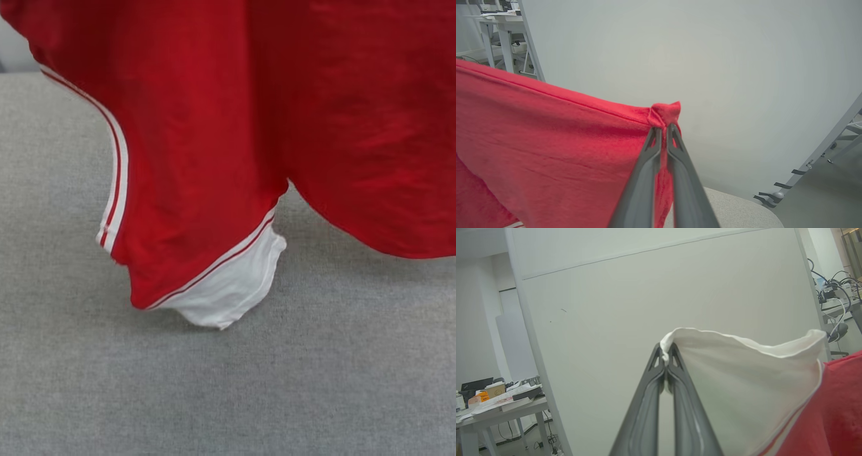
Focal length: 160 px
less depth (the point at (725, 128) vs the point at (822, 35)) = point at (822, 35)
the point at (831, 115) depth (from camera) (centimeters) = 43.5
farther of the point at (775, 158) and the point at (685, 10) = point at (775, 158)
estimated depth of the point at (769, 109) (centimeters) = 48.8
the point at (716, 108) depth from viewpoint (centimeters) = 54.8
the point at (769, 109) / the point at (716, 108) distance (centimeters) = 16.1
